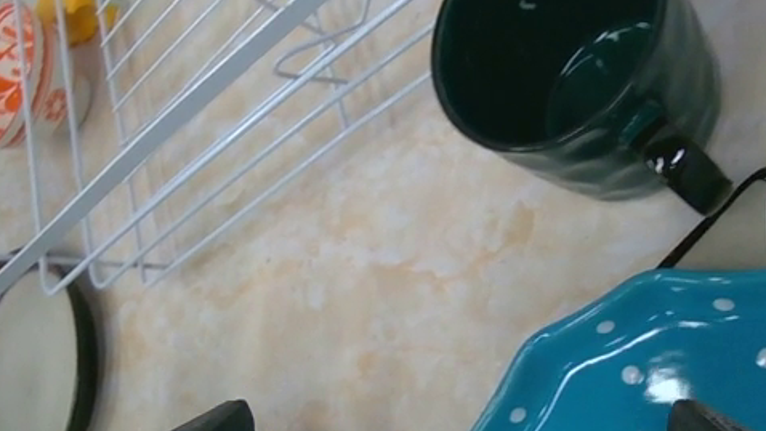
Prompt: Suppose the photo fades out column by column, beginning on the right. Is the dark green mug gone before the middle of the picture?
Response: yes

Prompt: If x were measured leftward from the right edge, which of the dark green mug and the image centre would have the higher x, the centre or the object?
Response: the centre

